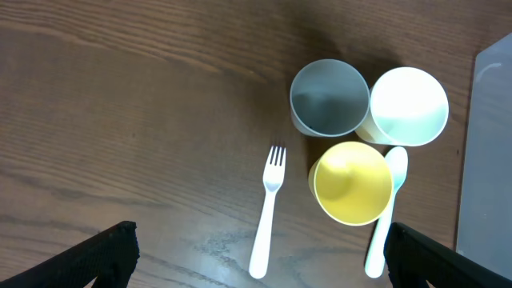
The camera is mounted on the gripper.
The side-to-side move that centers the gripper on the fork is 23 mm right.
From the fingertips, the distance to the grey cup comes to 253 mm.
